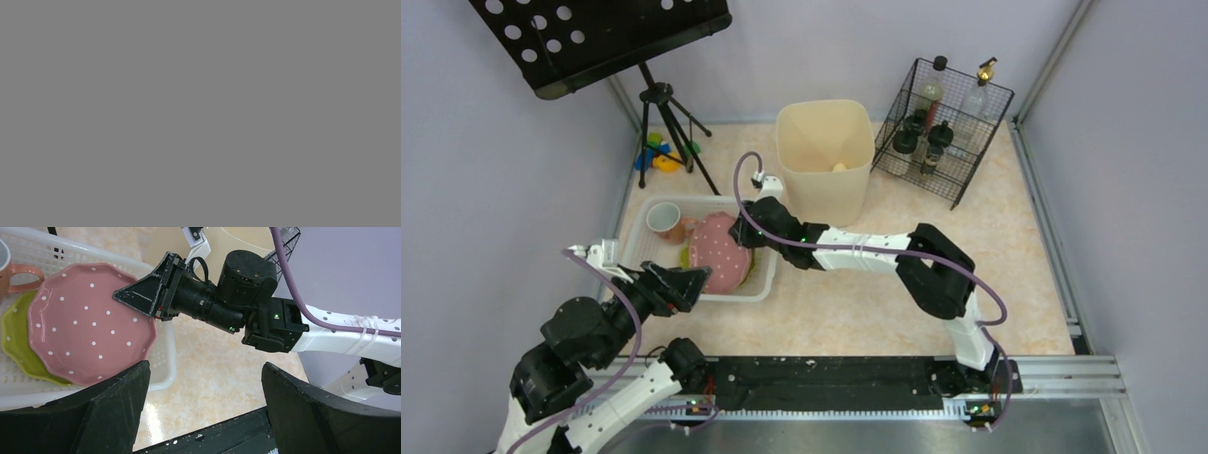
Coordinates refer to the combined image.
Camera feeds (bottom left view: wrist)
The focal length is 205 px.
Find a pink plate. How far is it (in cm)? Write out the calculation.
Position in the image: (90, 331)
Edges: (33, 350), (124, 304)
Size in pixels = √((124 - 33)² + (350 - 304)²) = 102 px
True size ≈ 14.9 cm
Distance from the camera = focal length · true size / size in pixels = 205 · 14.9 / 102 = 29.9 cm
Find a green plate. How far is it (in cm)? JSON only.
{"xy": [19, 355], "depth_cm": 31.0}
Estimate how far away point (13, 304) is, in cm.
32.8
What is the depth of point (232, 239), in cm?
35.8
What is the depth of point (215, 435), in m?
0.49
